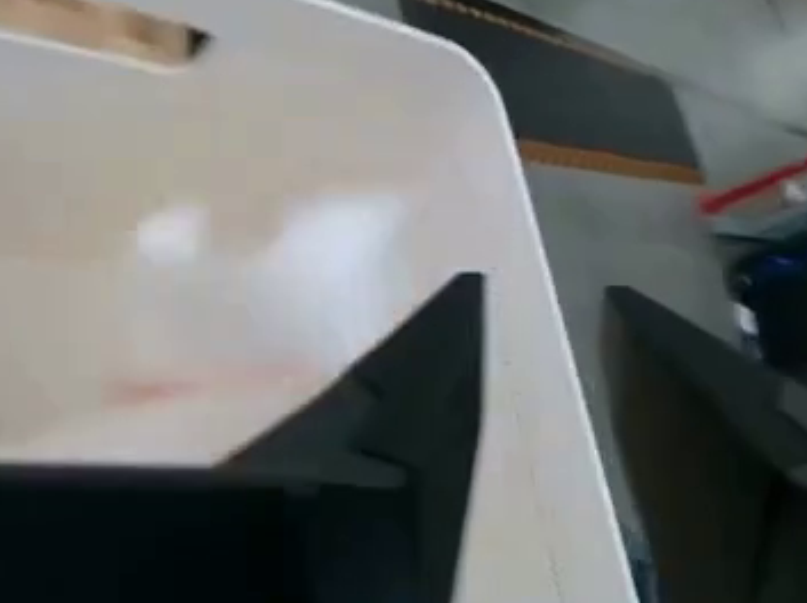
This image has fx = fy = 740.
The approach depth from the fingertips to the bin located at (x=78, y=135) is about 165 millimeters.
